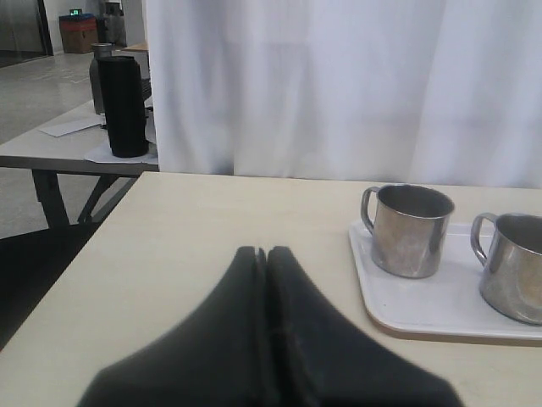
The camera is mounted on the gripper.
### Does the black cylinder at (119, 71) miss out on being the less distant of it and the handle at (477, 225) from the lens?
yes

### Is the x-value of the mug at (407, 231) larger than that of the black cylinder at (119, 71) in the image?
yes

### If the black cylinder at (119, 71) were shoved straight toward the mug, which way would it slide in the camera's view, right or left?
right

